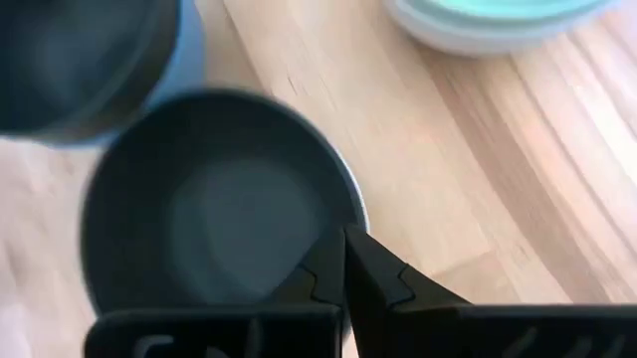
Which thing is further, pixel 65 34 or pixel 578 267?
pixel 65 34

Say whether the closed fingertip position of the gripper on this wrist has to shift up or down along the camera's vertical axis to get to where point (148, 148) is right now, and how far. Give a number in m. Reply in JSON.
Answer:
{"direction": "up", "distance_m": 0.038}

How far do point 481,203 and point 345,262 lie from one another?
167 mm

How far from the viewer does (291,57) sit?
25.1cm

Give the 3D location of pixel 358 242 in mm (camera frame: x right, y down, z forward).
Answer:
(12, 17, 89)

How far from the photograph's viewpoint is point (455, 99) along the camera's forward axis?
0.224 meters

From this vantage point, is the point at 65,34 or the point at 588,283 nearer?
the point at 588,283

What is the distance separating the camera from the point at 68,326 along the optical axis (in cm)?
27.2

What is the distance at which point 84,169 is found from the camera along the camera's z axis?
0.923 ft

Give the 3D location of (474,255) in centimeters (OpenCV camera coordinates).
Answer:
(10.6, 4.9, 21.4)

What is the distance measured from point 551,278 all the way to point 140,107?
0.889 ft

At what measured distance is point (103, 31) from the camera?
0.736ft

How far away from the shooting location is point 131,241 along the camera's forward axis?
196 millimetres

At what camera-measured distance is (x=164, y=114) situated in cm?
17.8

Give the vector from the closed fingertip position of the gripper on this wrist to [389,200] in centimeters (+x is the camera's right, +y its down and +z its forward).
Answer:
(4.2, -0.5, 11.8)

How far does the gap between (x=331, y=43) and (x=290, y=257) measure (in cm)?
16.1

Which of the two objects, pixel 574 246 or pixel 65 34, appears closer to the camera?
pixel 574 246

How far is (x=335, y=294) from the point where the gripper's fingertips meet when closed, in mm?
48

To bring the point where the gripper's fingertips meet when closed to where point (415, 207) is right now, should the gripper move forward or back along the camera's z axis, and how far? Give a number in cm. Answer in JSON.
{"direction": "forward", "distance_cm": 11.5}

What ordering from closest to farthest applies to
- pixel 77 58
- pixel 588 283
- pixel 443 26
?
pixel 443 26
pixel 588 283
pixel 77 58

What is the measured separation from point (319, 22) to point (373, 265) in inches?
8.86

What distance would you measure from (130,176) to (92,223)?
33 millimetres

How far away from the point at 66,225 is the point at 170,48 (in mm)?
204

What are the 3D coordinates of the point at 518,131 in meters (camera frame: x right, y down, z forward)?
(0.136, -0.034, 0.214)

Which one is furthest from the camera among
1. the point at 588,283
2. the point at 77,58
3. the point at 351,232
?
the point at 77,58

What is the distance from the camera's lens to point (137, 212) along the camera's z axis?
7.80 inches

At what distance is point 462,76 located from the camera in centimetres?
22.4
